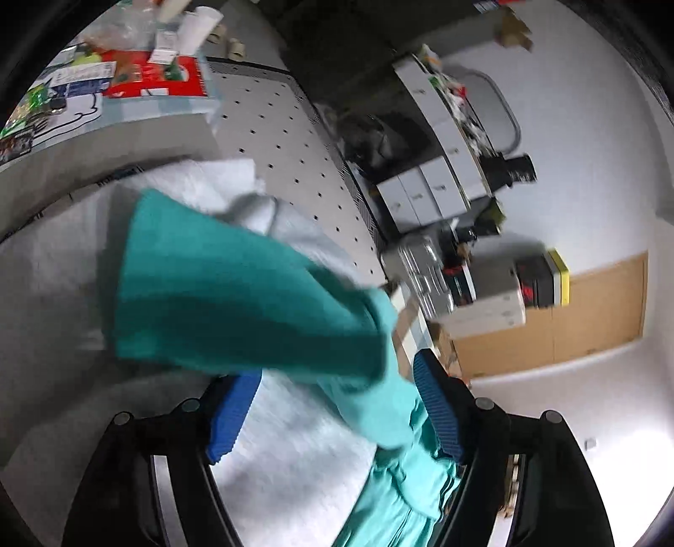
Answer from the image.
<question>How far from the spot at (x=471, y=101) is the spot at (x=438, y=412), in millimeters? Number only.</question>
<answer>2046</answer>
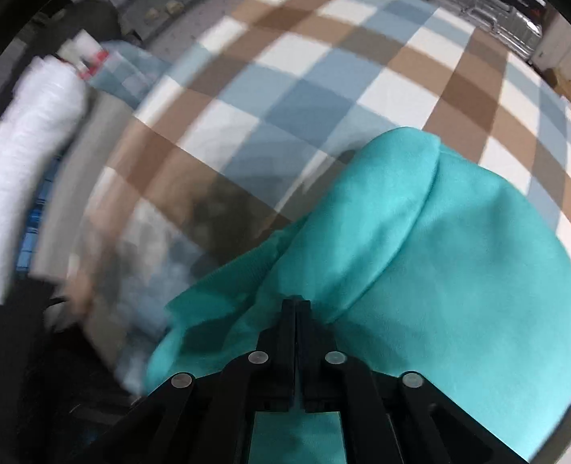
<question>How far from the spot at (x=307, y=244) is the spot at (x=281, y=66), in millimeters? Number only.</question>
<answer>193</answer>
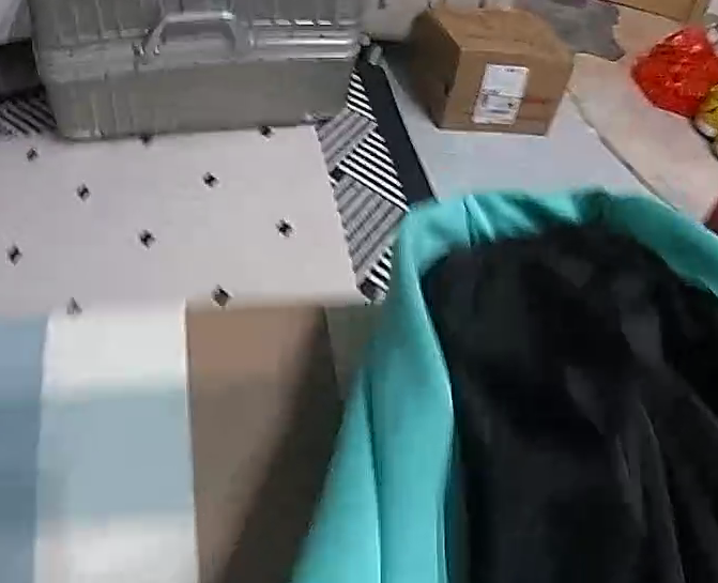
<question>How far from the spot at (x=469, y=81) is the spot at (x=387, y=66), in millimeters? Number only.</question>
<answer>220</answer>
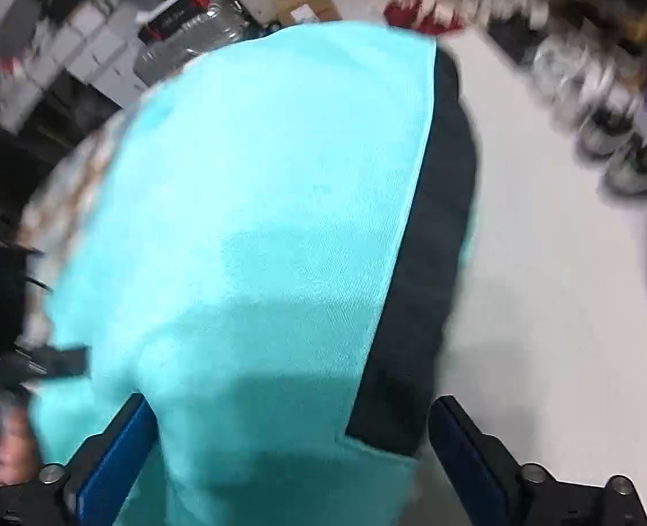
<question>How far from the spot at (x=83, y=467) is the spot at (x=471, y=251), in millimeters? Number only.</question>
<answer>247</answer>
